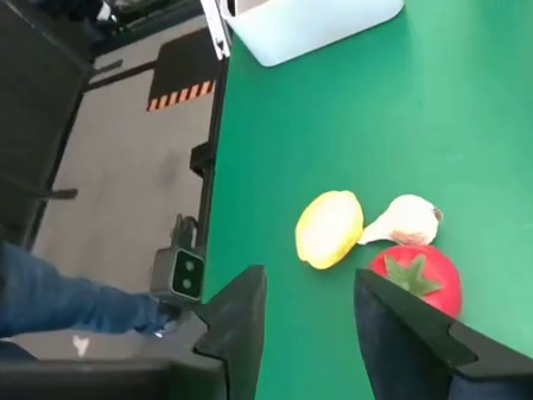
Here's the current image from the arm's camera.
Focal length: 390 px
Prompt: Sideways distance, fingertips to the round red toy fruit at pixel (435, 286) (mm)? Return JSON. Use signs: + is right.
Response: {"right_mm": 88}

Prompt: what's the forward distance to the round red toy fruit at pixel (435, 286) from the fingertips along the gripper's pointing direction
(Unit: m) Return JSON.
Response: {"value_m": 0.116}

